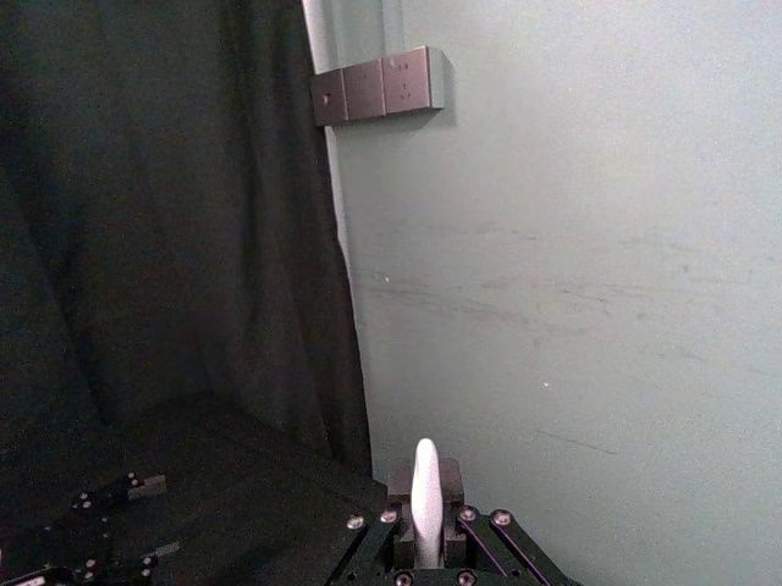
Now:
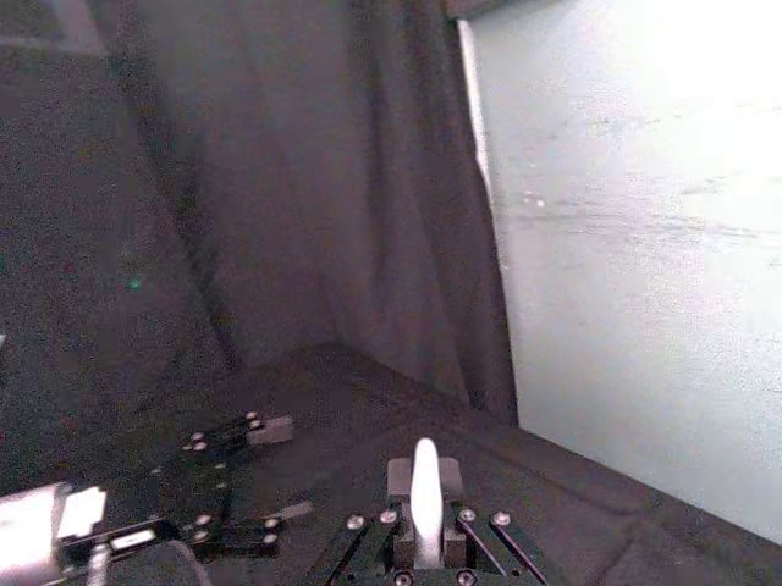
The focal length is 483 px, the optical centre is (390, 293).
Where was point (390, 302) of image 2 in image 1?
[259, 355]
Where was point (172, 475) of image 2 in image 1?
[65, 530]
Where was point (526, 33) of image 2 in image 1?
[377, 146]
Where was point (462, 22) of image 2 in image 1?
[328, 128]
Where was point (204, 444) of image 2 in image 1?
[90, 503]
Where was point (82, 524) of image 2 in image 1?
out of view
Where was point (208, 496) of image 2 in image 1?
[95, 544]
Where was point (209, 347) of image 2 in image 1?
[81, 401]
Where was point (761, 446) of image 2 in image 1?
[537, 472]
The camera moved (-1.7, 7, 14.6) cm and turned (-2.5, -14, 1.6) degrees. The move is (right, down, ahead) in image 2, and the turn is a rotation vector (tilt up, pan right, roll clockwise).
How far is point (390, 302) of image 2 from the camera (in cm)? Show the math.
In image 1: (259, 355)
Lens distortion: small
With the camera's turn undone = (259, 355) rotated by (2.5, 14, -1.6) degrees = (382, 334)
Disparity in y = 334 - 302 = 32 px
Pixels from centre = 334 - 293 = 41 px
Depth = (focal length * move down - pixels from centre * move ahead) / disparity = (483 * 7 - 41 * 14.6) / 32 = (3381 - 598.6) / 32 = 2782.4 / 32 = 87.0 cm
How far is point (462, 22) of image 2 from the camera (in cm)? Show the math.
In image 1: (328, 128)
Lens distortion: small
With the camera's turn undone = (328, 128) rotated by (2.5, 14, -1.6) degrees = (442, 105)
Disparity in y = 105 - 22 = 83 px
Pixels from centre = 105 - 293 = -188 px
Depth = (focal length * move down - pixels from centre * move ahead) / disparity = (483 * 7 - (-188) * 14.6) / 83 = (3381 - (-2744.8)) / 83 = 6125.8 / 83 = 73.8 cm
